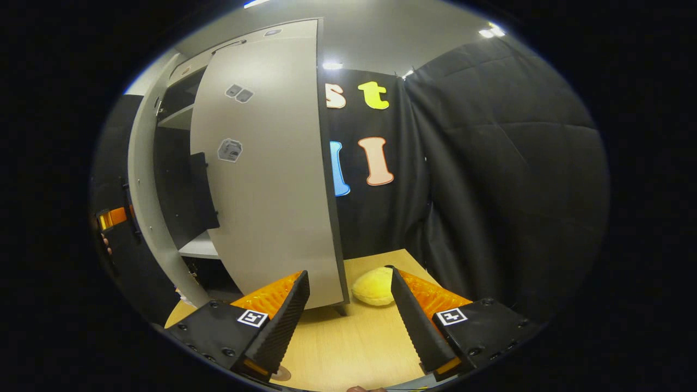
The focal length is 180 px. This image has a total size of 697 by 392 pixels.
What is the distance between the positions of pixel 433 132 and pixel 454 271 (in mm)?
985

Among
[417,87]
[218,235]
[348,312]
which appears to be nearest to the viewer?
[218,235]

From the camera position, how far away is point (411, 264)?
2.581 feet

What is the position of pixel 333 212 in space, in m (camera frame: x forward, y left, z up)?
(0.341, 0.032, -0.028)

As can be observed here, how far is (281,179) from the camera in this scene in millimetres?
291

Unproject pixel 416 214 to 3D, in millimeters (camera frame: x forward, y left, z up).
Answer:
(1046, -425, -107)

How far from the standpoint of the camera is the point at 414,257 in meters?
1.095

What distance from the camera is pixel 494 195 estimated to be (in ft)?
1.873

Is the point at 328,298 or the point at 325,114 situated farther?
the point at 328,298

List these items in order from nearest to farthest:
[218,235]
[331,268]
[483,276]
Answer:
[218,235], [331,268], [483,276]

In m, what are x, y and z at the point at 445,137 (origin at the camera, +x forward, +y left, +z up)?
(0.809, -0.540, 0.399)

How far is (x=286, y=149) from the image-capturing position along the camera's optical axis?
280 millimetres

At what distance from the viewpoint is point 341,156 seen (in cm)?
88.7

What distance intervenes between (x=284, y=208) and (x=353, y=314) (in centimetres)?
49.8

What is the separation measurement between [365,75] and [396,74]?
0.334m

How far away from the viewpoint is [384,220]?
1.022 meters

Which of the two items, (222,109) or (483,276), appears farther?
(483,276)

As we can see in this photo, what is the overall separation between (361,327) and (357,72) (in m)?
1.601

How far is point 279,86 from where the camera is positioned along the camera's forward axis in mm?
239

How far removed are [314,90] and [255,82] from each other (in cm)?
12.2

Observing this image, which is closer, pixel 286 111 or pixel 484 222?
pixel 286 111

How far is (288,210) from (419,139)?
1.041m

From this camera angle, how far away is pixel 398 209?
3.429ft
